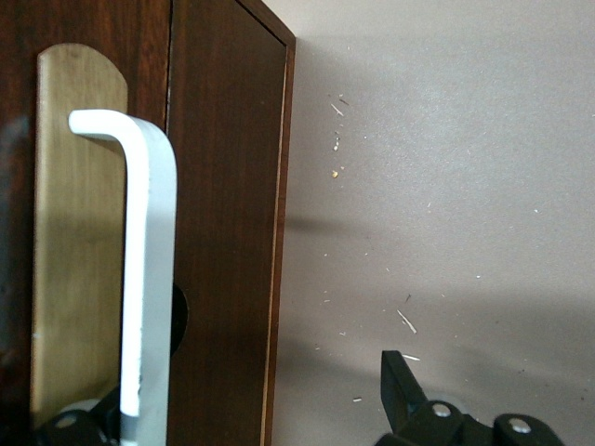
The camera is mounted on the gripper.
the handle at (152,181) L/R of the jaws - Left.
